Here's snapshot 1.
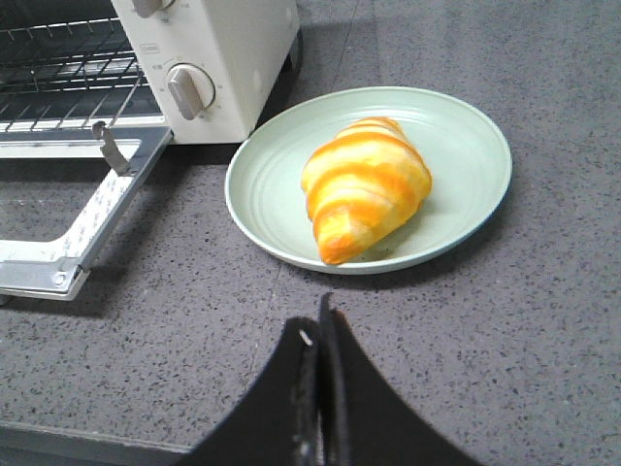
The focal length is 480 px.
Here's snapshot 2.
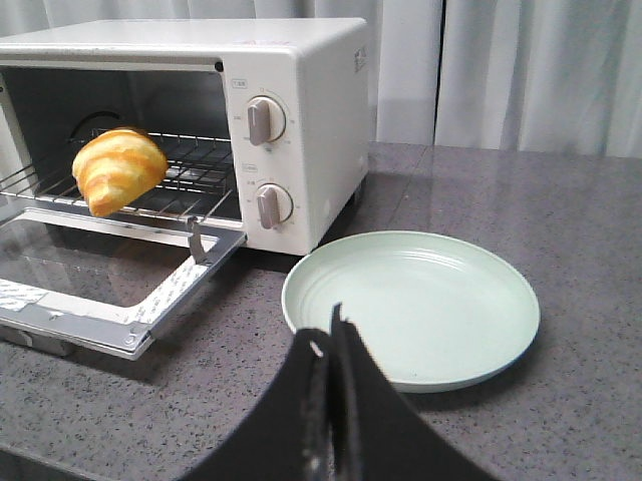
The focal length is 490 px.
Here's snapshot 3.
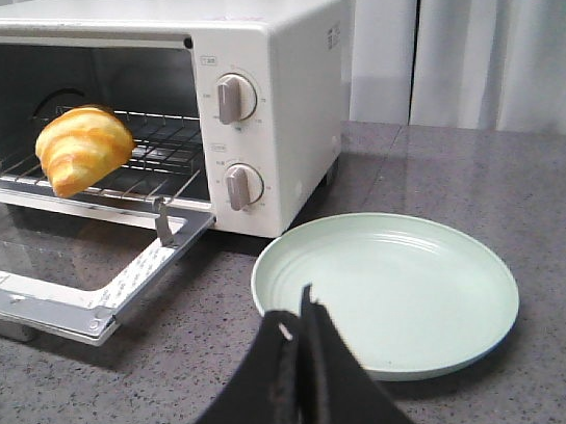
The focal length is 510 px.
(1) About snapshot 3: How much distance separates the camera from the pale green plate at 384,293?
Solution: Roughly 410 mm.
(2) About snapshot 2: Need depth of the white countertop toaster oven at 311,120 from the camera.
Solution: Roughly 401 mm.
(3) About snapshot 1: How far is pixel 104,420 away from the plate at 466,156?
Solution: Roughly 285 mm.
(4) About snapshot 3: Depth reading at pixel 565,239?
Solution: Roughly 475 mm.
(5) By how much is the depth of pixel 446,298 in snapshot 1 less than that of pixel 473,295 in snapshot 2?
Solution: 143 mm.
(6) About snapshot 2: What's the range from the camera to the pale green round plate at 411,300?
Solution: Roughly 419 mm.
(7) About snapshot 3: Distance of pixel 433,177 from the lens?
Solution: Roughly 608 mm.
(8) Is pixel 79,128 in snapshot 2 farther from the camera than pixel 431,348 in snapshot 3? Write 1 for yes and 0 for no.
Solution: 1
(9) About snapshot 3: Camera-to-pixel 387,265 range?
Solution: Roughly 441 mm.
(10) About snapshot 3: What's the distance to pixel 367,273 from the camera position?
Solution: Roughly 433 mm.
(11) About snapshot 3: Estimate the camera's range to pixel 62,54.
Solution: Roughly 613 mm.
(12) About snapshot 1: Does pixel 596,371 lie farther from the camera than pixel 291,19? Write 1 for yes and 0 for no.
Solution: 0
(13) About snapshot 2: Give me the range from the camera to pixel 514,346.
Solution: Roughly 343 mm.
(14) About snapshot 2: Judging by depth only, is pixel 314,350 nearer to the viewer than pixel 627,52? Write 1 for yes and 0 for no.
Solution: 1
